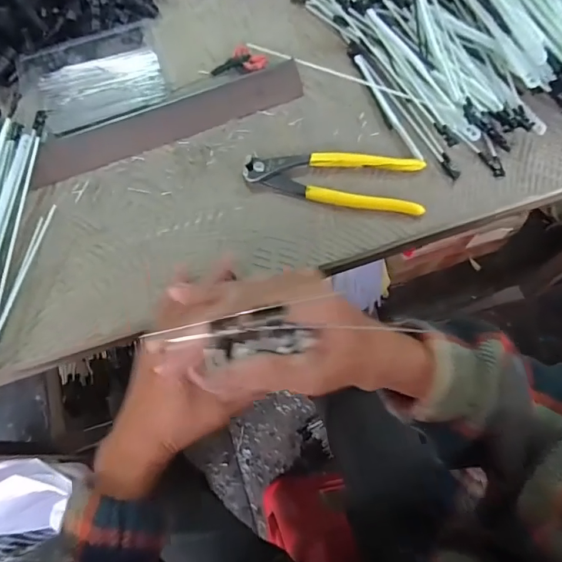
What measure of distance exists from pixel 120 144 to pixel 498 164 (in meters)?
0.369

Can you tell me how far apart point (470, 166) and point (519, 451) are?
0.257 meters

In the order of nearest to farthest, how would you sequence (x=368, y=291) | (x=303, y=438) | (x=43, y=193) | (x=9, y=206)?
(x=9, y=206)
(x=43, y=193)
(x=368, y=291)
(x=303, y=438)

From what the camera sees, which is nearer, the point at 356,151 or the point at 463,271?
the point at 356,151

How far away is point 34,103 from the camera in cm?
47.4

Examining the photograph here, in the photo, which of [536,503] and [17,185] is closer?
[536,503]

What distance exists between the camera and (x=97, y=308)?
1.285ft

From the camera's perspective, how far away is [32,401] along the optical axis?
3.890 ft

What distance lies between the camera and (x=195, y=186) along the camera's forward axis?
0.433 m

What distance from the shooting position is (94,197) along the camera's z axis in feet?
1.416

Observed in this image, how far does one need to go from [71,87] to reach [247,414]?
0.860m

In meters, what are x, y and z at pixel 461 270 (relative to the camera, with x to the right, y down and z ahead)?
(0.500, -0.029, 1.271)

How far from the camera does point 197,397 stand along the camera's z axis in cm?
29.2

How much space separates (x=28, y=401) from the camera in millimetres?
1184

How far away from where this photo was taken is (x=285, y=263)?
0.397 metres

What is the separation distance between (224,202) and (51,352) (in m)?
0.196

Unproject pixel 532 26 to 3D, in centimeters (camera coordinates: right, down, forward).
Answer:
(23.1, -23.4, 41.9)

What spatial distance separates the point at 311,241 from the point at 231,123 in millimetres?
155

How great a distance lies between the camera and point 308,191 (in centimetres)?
41.7

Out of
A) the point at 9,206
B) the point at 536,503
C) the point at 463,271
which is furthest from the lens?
the point at 463,271

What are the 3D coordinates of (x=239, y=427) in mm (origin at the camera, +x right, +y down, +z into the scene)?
(-102, 360, 1126)

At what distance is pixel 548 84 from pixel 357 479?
461 millimetres
